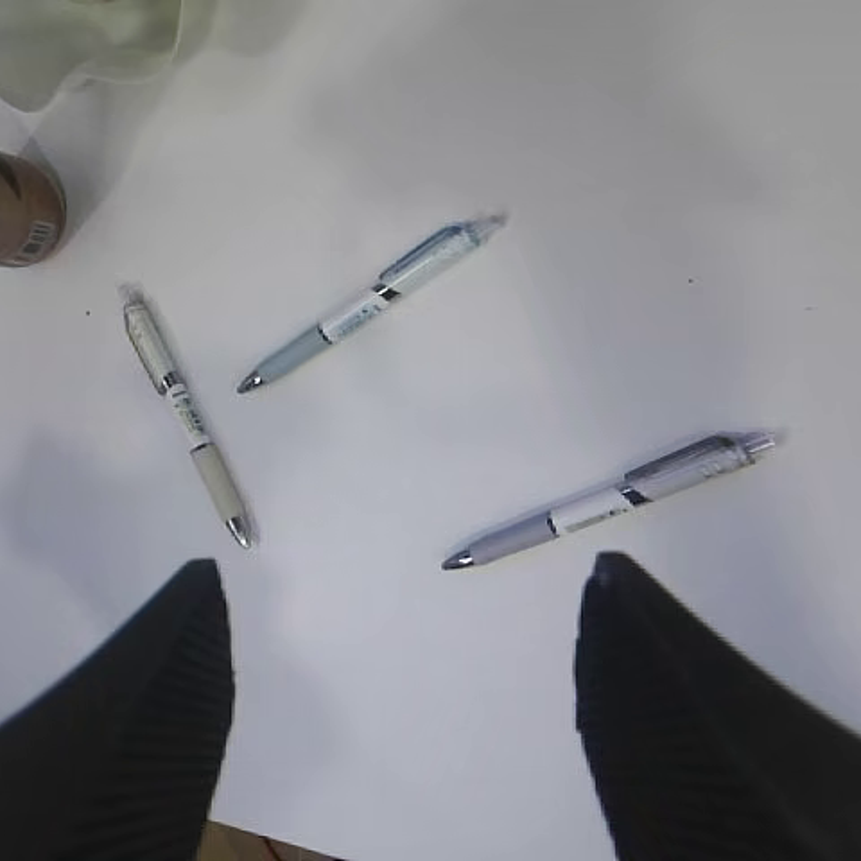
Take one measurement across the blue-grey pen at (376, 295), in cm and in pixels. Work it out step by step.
True span ≈ 14.8 cm
Endpoints: (239, 392), (492, 215)
Span in pixels = sqrt((492 - 239)^2 + (392 - 215)^2) = 309 px
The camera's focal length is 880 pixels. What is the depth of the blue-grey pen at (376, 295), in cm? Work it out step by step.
Distance = focal length * true span / span in pixels = 880 * 14.8 / 309 = 42.1 cm
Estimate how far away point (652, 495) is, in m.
0.361
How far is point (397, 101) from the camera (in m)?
0.406
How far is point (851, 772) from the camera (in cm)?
7.0
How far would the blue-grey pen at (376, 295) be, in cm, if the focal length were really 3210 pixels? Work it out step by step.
Distance = focal length * true span / span in pixels = 3210 * 14.8 / 309 = 153.7 cm
